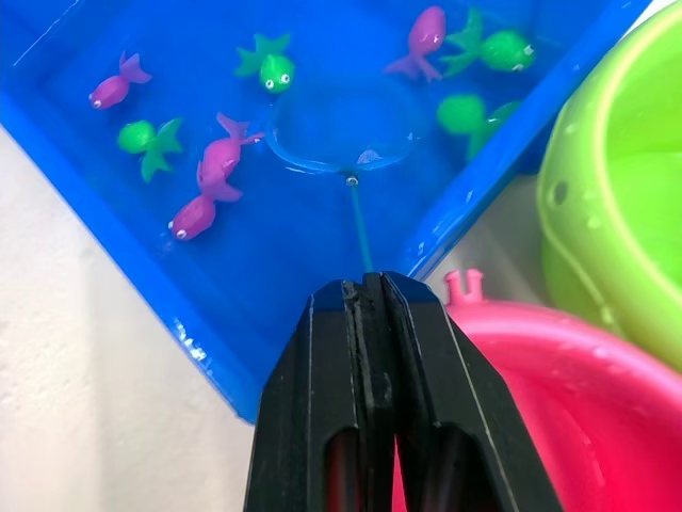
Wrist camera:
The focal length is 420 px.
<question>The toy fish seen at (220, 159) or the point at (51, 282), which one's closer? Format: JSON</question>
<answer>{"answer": "toy fish seen at (220, 159)"}</answer>
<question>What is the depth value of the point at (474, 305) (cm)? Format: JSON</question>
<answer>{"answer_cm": 11.5}</answer>
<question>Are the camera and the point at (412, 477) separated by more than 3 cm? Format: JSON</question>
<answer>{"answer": true}</answer>
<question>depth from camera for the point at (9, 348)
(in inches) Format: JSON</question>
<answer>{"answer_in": 8.9}</answer>
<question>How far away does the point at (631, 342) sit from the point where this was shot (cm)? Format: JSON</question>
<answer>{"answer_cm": 10.8}</answer>
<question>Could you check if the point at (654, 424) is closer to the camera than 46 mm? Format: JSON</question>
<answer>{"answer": false}</answer>
